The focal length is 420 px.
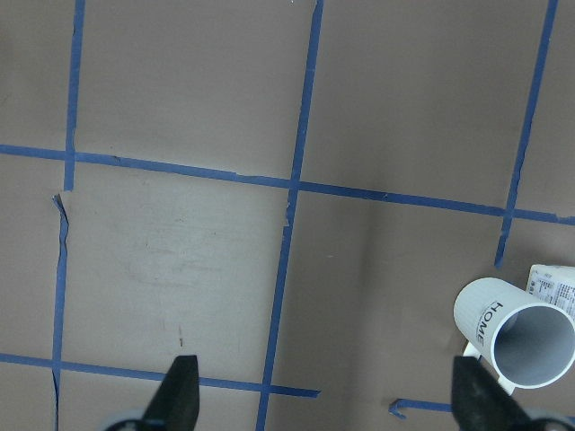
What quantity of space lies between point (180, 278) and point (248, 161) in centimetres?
15.1

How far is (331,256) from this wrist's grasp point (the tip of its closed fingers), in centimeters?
30.7

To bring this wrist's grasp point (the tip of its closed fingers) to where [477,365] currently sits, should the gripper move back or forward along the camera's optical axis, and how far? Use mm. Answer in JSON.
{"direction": "back", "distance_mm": 26}

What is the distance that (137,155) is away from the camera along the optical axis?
44.5 cm

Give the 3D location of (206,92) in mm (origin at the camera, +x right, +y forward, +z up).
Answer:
(-88, 437, 131)

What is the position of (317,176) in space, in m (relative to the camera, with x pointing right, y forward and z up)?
(0.030, 0.452, 0.044)

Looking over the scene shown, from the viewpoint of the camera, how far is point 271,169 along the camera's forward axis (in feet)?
1.476

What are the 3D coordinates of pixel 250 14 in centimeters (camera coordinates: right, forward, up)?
(-4.1, 42.7, 20.8)

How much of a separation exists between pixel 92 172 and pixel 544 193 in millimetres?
493

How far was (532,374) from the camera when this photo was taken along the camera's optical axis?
406 millimetres

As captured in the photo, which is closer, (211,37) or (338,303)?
(211,37)

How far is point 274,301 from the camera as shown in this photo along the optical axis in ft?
1.544

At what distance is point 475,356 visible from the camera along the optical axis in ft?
1.582

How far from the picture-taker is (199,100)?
43.8 cm

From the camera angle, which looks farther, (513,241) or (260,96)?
(513,241)

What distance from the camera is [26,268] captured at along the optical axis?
1.505 feet

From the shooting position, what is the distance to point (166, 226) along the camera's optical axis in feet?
1.495

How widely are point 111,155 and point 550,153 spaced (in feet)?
1.556

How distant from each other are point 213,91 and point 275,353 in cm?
29.9

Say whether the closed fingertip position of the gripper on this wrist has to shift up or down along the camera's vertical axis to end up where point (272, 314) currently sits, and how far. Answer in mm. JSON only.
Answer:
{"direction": "down", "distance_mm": 53}

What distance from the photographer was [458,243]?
467 mm

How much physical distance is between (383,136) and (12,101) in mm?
392

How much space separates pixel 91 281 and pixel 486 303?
1.382ft

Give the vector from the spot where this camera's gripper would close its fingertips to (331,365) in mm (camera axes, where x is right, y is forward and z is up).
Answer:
(35, 323, -115)
